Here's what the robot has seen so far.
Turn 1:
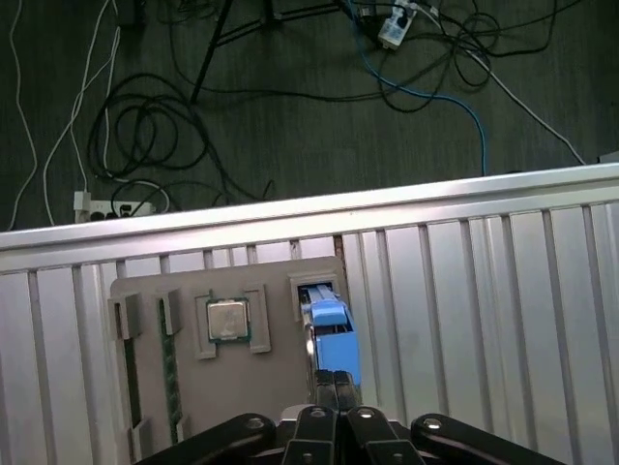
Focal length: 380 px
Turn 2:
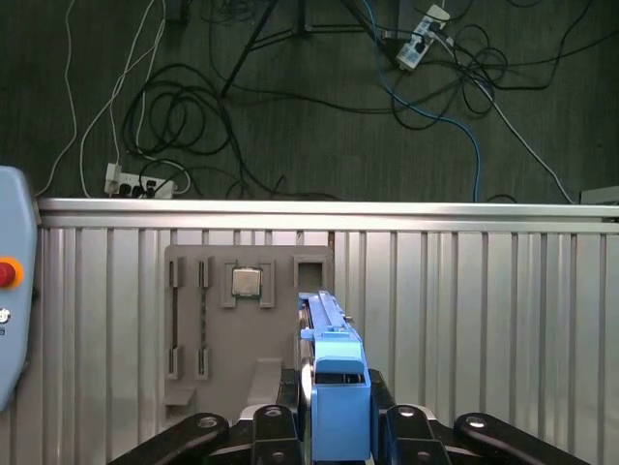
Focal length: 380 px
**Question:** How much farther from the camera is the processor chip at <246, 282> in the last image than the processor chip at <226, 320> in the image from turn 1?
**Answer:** 13.8 cm.

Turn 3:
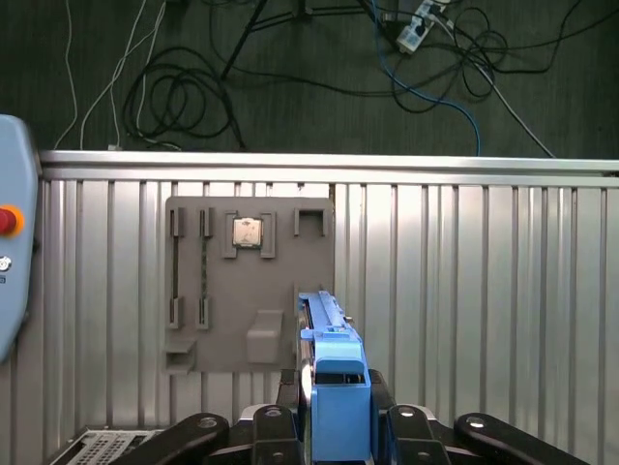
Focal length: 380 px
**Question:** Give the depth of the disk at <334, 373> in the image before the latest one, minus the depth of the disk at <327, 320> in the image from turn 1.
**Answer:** -5.8 cm.

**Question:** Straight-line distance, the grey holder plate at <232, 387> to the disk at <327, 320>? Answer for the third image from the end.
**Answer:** Roughly 18.5 cm.

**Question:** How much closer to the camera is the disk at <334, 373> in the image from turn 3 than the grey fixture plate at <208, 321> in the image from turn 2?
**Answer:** 33.5 cm.

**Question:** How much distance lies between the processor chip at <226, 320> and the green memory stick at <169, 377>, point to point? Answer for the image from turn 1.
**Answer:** Roughly 6.7 cm.

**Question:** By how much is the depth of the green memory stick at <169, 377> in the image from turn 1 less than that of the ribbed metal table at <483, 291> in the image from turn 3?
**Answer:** 17.4 cm.

